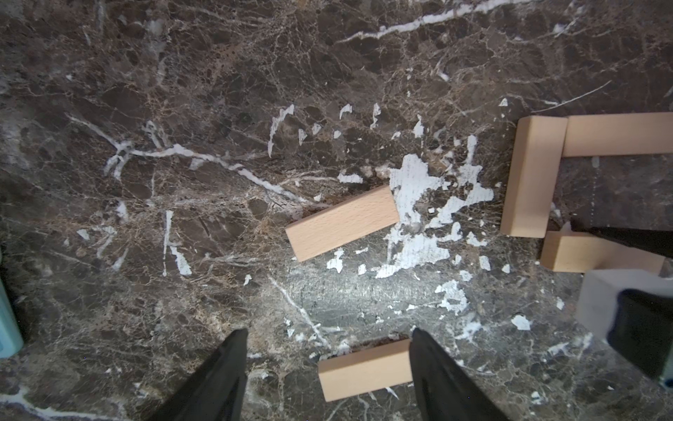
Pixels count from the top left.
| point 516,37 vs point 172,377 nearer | point 516,37 |
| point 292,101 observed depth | 0.187 m |
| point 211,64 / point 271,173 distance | 0.089 m |
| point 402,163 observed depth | 0.197 m |
